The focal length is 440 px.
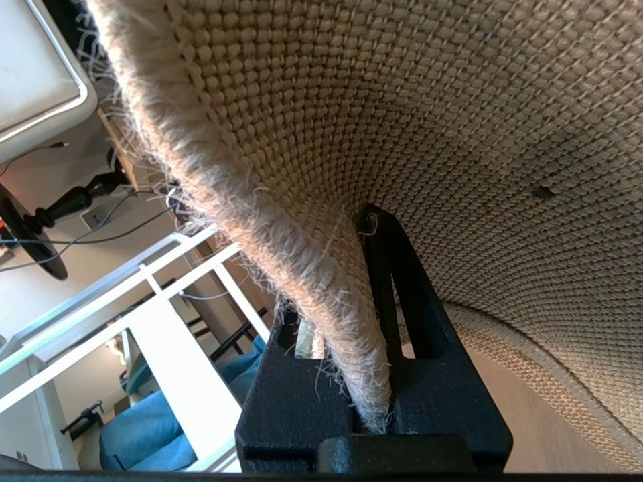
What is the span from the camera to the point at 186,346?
1.116 meters

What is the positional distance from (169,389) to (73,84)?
81.2 cm

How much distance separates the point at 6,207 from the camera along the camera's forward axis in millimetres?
1356

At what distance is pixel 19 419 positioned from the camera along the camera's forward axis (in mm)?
945

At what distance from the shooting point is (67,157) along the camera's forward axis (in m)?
1.623

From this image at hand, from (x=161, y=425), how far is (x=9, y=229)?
762 mm

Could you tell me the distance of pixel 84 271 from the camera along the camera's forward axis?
173.2cm

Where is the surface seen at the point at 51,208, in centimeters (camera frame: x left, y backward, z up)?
(95.5, -147.6, 11.4)

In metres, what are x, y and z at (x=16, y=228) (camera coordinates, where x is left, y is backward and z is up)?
(0.957, -1.301, 0.038)

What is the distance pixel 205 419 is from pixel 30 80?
91.4cm

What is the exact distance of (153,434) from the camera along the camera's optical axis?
47.99 inches

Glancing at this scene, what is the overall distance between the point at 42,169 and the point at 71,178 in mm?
100

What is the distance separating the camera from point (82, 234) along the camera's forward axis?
175.1cm

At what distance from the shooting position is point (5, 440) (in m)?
0.841

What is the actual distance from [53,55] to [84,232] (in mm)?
912

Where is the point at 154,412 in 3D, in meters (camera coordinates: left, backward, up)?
(0.497, -1.235, -0.507)

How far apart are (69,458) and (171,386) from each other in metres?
0.289

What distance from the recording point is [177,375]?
1098 mm
